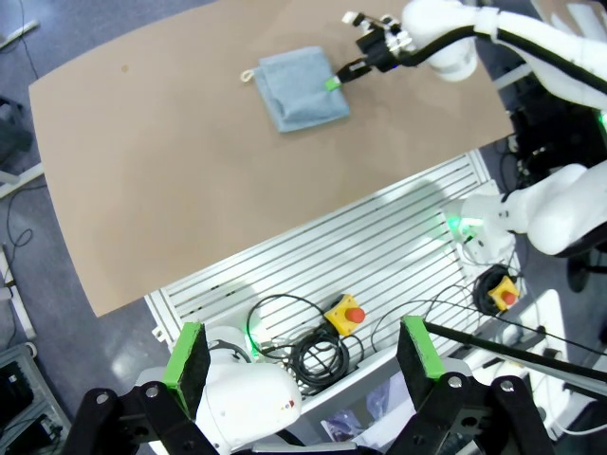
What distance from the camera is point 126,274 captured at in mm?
647

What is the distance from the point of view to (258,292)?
0.836 metres

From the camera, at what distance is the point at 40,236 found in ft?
4.471

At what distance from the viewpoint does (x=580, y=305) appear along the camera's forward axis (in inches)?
82.69

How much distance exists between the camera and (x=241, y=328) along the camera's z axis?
2.701 ft

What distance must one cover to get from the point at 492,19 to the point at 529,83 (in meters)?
2.162

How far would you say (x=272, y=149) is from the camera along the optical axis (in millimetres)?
718

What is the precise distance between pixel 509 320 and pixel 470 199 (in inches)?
17.08

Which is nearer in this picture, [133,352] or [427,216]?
[427,216]

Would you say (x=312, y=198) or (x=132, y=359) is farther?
(x=132, y=359)

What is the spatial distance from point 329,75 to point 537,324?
105.1 centimetres

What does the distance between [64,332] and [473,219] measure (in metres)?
1.811

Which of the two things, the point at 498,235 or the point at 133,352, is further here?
the point at 133,352

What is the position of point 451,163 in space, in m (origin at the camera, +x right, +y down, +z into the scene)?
(0.454, -0.212, 0.960)

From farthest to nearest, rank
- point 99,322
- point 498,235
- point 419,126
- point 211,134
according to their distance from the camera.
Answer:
point 99,322 → point 498,235 → point 419,126 → point 211,134

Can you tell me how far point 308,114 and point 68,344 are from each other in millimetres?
1570

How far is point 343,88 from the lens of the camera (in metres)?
0.757

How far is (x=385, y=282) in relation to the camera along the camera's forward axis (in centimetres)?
90.4

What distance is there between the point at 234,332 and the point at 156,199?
0.356 metres

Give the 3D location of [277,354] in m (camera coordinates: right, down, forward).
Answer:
(-0.061, 0.300, 0.814)

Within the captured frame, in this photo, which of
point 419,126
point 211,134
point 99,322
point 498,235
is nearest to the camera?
point 211,134

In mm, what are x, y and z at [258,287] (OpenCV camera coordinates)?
(-107, 133, 837)

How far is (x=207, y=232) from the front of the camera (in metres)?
0.684
